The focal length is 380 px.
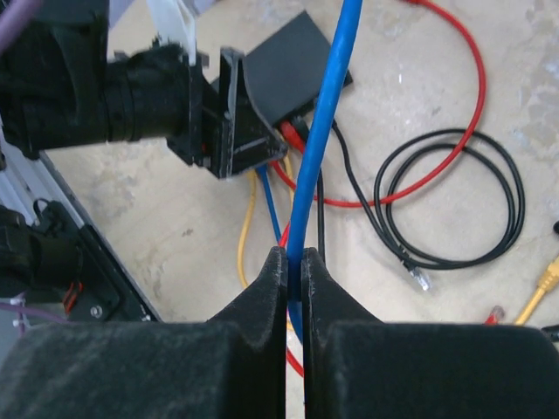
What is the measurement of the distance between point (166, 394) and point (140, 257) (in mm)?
479

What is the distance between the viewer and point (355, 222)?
1.237ft

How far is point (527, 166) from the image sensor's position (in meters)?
0.324

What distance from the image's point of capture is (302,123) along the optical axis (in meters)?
0.404

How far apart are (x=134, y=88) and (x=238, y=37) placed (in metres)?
0.259

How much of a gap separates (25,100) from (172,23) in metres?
0.114

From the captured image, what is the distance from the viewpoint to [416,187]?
1.130 feet

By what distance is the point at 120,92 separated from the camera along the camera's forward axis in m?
0.265

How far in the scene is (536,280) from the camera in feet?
0.998

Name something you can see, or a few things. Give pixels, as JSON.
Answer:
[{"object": "blue cable", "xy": [317, 166]}]

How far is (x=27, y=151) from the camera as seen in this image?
259 mm

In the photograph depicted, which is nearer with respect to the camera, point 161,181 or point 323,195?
point 323,195

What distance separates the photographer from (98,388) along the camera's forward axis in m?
0.031

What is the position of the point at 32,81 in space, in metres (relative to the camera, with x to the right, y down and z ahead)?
(-0.143, -0.074, 0.226)

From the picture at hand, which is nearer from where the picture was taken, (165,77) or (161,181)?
(165,77)

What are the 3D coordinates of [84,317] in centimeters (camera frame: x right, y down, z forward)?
(-24.2, 13.4, 47.9)

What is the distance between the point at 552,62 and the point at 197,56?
0.315m

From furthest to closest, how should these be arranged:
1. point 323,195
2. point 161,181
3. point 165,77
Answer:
1. point 161,181
2. point 323,195
3. point 165,77
